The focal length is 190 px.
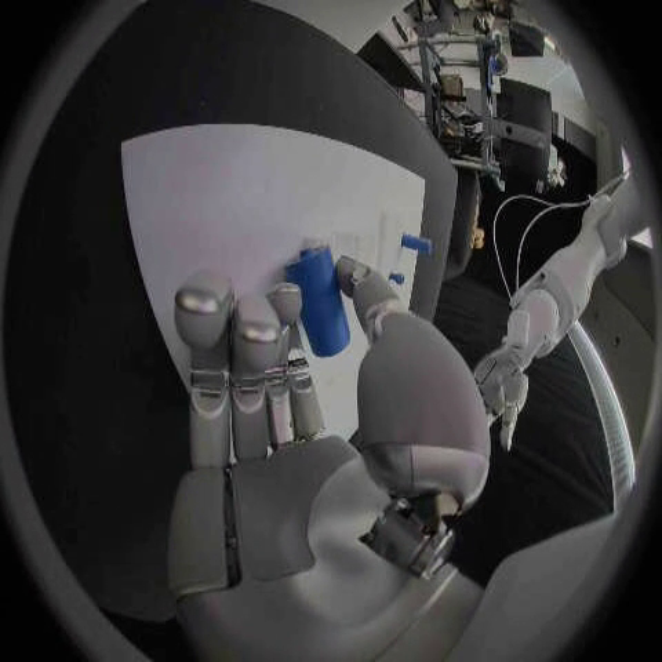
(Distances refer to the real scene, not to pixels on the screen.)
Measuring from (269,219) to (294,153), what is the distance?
4.3 centimetres

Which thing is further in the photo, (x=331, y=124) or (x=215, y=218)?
(x=331, y=124)

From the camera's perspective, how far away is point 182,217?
0.074 m

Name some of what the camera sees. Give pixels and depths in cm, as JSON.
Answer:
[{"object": "board", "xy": [264, 193], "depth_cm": 10.2}, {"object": "blue cylinder", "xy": [322, 302], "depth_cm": 13.2}]

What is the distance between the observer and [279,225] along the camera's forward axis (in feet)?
0.383

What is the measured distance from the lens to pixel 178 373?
3.89 inches

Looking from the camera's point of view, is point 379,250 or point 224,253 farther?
point 379,250

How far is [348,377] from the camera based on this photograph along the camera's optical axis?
0.252m

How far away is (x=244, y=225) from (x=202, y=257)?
1.19 inches

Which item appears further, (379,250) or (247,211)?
(379,250)

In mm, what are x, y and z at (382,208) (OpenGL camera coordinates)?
(66, 113, -192)

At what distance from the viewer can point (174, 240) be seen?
74mm

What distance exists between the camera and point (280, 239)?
0.121m

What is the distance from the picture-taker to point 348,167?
0.140 meters

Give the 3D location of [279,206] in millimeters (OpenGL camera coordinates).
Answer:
(-32, 67, -112)

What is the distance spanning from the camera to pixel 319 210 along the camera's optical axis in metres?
0.135

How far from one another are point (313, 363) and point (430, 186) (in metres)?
0.362
